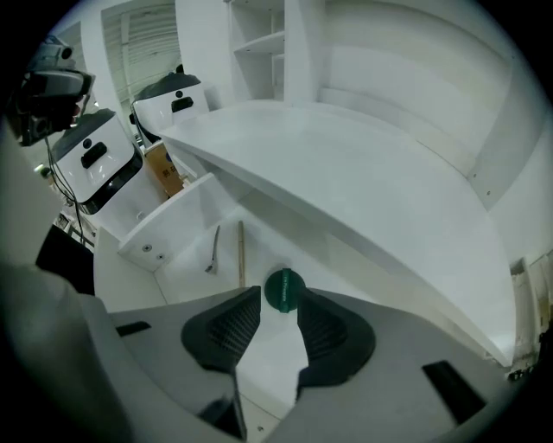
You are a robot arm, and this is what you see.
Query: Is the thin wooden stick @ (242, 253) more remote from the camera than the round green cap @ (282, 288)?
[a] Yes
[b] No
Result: a
